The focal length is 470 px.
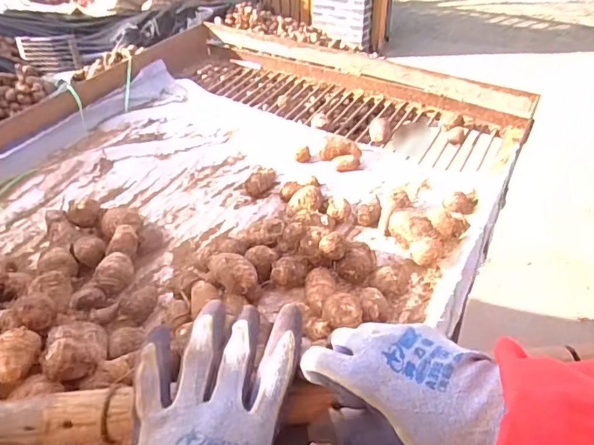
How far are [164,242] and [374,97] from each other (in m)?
0.562

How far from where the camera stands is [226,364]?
0.991ft

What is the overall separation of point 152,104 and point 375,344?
2.932ft

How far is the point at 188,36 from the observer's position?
3.755 feet

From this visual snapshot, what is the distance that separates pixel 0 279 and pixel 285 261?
33.9 centimetres

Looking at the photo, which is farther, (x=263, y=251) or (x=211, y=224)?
(x=211, y=224)

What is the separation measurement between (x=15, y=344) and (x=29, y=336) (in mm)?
16

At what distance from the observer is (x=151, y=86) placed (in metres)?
1.063

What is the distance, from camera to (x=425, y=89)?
0.956 metres

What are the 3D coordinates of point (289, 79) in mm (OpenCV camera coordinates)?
(-17, -337, 1095)

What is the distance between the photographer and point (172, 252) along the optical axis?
698 mm

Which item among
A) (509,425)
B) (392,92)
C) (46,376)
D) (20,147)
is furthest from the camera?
(392,92)

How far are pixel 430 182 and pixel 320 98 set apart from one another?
1.272 feet

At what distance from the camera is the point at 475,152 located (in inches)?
33.59

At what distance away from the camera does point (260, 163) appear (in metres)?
0.836

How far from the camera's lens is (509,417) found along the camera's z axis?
236mm

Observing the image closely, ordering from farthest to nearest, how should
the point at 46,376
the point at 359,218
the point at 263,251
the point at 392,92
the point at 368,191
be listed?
the point at 392,92 > the point at 368,191 > the point at 359,218 > the point at 263,251 > the point at 46,376

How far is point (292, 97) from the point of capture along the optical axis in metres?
1.072

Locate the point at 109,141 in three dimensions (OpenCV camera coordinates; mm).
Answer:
(-362, -158, 926)

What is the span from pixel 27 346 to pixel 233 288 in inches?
8.46

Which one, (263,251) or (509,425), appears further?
(263,251)

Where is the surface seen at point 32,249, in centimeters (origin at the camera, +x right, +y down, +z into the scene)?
(-39.3, 3.9, 72.3)
